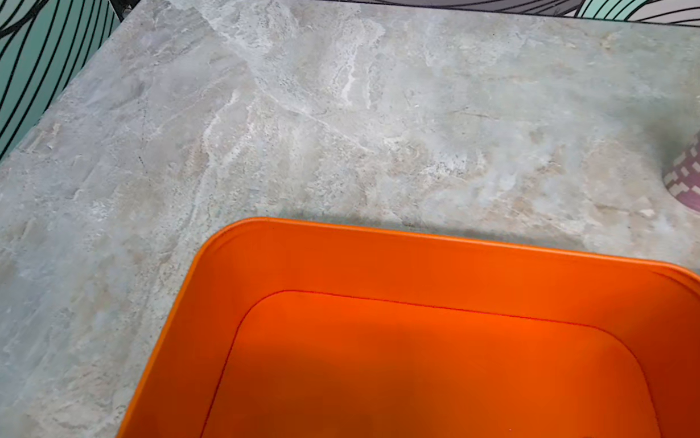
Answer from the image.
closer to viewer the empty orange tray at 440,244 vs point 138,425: point 138,425
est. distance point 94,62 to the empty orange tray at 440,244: 310 millimeters
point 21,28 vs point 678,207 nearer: point 678,207
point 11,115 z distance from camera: 323 millimeters
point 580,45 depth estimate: 312 millimeters
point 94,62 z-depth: 316 millimeters
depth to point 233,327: 172 millimeters
